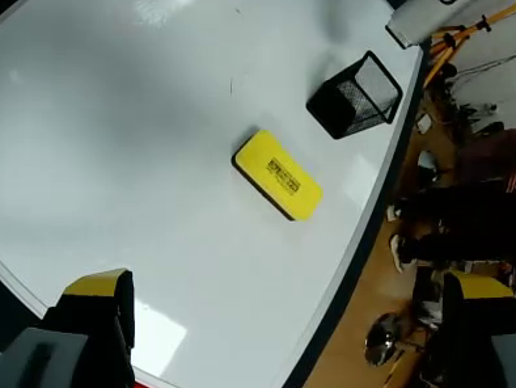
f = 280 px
How far does the yellow eraser at x=269, y=167 extend at its longest? Roughly is fine.
About 110 mm.
